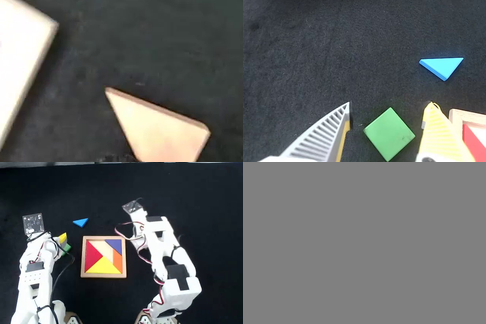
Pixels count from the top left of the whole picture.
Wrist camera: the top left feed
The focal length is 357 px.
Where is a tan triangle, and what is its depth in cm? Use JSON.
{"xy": [163, 137], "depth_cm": 11.5}
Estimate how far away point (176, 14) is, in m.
0.106
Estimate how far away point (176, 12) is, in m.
0.106
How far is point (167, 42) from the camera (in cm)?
10.9
